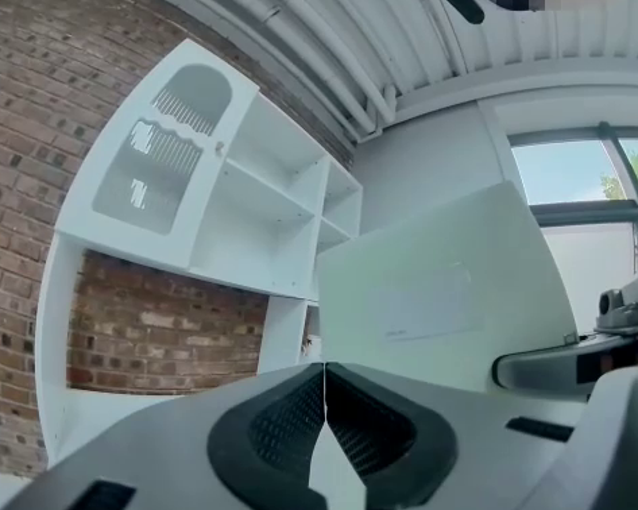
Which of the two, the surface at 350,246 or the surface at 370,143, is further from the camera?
The surface at 370,143
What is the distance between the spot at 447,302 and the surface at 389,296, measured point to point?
54 millimetres
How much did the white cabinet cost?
Can't tell from the photo.
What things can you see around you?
I can see a white cabinet with shelves, a brick wall, a window, ceiling pipes, a large pale panel, and gripper jaws.
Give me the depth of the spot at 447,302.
152 millimetres
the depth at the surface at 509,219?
135 millimetres
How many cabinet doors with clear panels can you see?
There is one cabinet door with clear panels.
